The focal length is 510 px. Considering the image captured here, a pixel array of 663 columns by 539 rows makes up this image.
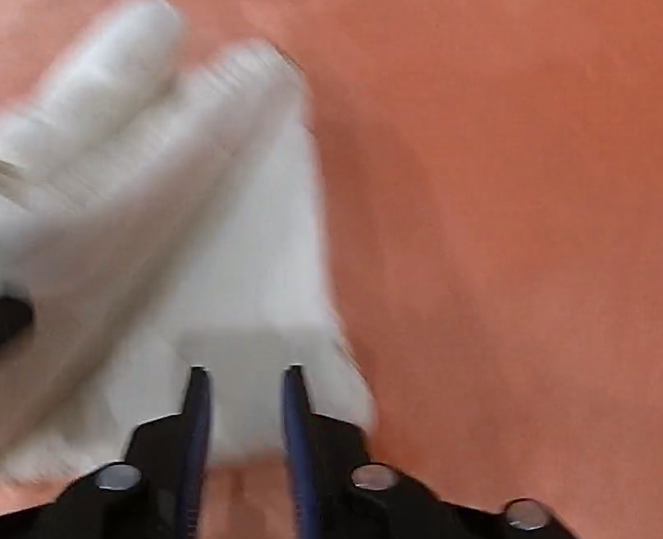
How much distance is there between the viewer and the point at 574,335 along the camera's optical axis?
23.1 centimetres

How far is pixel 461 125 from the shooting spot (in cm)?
31.1

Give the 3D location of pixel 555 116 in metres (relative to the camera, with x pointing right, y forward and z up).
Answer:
(0.147, 0.292, 0.094)

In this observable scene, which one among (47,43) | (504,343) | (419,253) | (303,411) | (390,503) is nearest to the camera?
(390,503)

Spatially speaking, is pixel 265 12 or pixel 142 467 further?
pixel 265 12

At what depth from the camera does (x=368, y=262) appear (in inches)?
11.30

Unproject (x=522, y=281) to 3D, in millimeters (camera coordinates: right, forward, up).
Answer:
(100, 252, -7)

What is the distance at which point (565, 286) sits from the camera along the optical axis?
243 millimetres

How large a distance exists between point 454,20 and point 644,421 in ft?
1.034

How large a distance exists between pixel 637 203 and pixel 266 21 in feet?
1.191

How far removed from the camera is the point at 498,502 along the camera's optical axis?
0.206 meters

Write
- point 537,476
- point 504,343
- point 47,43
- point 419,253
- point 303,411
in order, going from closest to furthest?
point 303,411 → point 537,476 → point 504,343 → point 419,253 → point 47,43

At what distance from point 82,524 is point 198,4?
570 mm

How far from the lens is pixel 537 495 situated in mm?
202

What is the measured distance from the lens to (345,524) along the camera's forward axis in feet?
0.237

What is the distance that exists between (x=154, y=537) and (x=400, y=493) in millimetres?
39

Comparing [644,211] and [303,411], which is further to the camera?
[644,211]

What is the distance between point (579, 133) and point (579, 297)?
0.359 feet

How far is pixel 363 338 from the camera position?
0.267 m

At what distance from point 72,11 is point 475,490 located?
818 millimetres

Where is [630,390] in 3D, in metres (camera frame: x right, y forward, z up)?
(0.146, 0.209, -0.058)

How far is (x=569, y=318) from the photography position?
23.6 cm

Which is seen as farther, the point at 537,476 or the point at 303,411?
the point at 537,476
